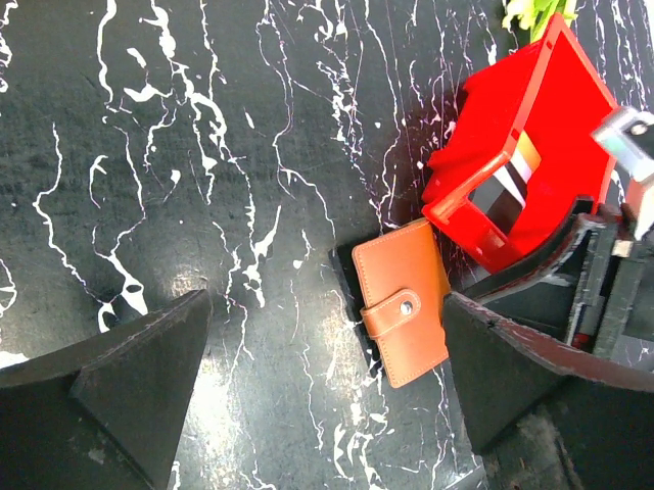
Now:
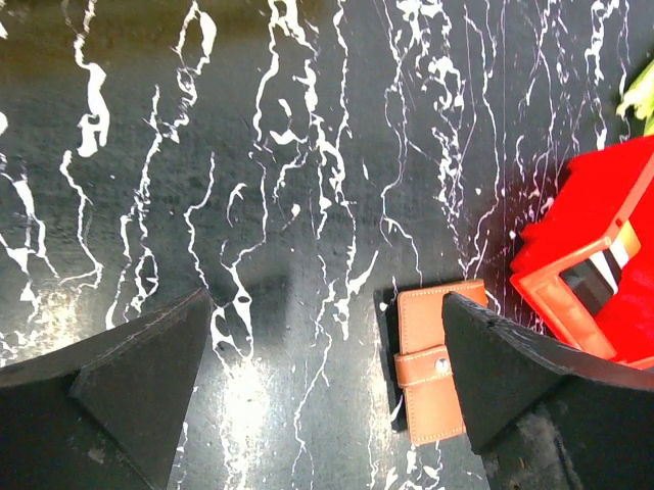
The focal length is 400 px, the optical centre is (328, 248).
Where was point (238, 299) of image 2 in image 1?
[127, 289]
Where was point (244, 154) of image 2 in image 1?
[96, 120]
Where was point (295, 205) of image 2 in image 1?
[174, 171]
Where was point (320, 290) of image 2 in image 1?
[223, 260]
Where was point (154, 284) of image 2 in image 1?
[12, 293]
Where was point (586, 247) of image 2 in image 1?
[488, 164]
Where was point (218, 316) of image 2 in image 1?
[106, 313]
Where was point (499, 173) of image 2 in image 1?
[396, 102]
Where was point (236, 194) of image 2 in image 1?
[96, 169]
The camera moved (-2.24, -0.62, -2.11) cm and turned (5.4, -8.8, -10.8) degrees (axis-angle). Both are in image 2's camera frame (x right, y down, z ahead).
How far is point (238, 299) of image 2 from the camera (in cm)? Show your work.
Same point in image 1: (127, 289)
Lens distortion: small
Corrected for the turn = (127, 289) rotated by (-5.4, 8.8, 10.8) degrees = (190, 293)
Disparity in x = 190 - 238 = -48 px
Pixels from centre = 190 - 328 = -138 px
Depth = (focal length · move right - pixels from centre · move ahead) / disparity = (400 · (-2.24) - (-138) · (-2.11)) / (-48) = (-896 - 291.18) / (-48) = -1187.18 / (-48) = 24.7 cm
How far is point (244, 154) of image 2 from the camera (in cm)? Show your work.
Same point in image 1: (96, 120)
Lens distortion: small
Corrected for the turn = (96, 120) rotated by (-5.4, 8.8, 10.8) degrees = (198, 136)
Disparity in x = 198 - 244 = -46 px
Pixels from centre = 198 - 328 = -130 px
Depth = (focal length · move right - pixels from centre · move ahead) / disparity = (400 · (-2.24) - (-130) · (-2.11)) / (-46) = (-896 - 274.3) / (-46) = -1170.3 / (-46) = 25.4 cm
